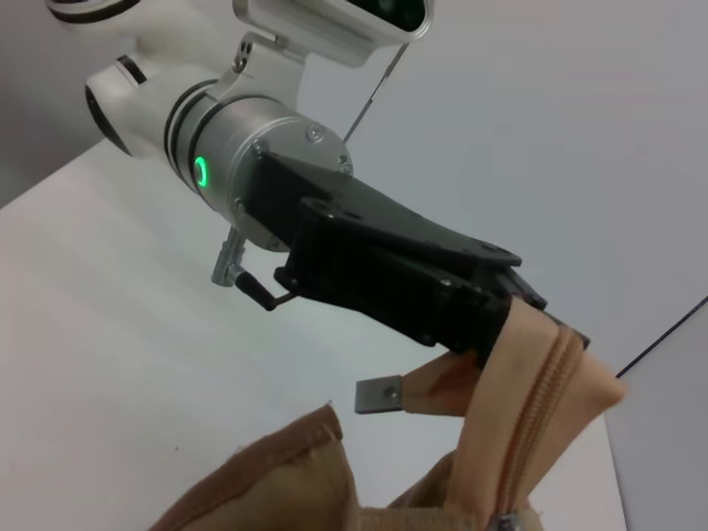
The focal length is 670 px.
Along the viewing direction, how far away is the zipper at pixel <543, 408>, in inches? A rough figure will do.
6 in
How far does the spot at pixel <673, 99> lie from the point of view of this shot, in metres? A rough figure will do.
0.59 m
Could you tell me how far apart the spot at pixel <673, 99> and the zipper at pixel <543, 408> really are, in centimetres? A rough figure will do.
53 cm
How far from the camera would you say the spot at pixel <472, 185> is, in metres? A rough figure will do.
0.67 m
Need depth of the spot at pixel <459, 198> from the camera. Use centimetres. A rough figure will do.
68 cm
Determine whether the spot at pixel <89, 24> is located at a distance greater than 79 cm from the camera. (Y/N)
N
